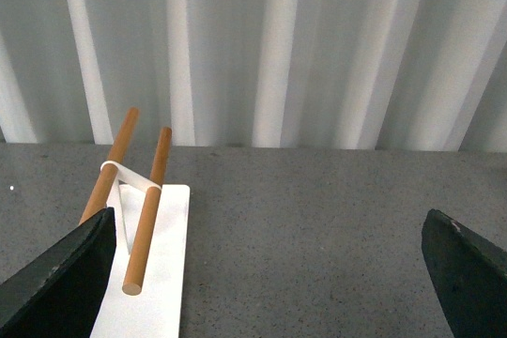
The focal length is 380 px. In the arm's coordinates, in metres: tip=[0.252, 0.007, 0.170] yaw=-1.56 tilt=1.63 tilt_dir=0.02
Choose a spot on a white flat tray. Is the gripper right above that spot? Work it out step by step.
White flat tray: at (153, 309)
Where the gripper would land: below the image
Offset right in the image ≈ -0.083 m
Offset up in the image ≈ 0.191 m
Image right, in the arm's axes = (cos(yaw), sin(yaw)) = (cos(-1.56), sin(-1.56)) = (0.011, -1.000)
Image up, in the arm's axes = (-sin(yaw), cos(yaw)) = (1.000, 0.011)
Move = offset right × image right + offset up × image up = -0.083 × (0.011, -1.000) + 0.191 × (1.000, 0.011) = (0.190, 0.085) m
Goal = tip + move = (0.252, 0.007) + (0.190, 0.085) = (0.442, 0.092) m
Distance to move = √(0.190² + 0.085²) = 0.208 m
Lined up (within 0.02 m)? 0.208 ≥ 0.02, so no
